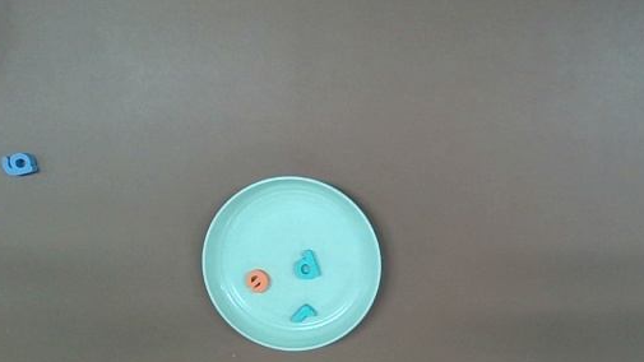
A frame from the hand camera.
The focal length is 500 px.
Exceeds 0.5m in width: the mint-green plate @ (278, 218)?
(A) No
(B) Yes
A

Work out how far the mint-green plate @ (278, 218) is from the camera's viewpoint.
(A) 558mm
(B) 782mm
A

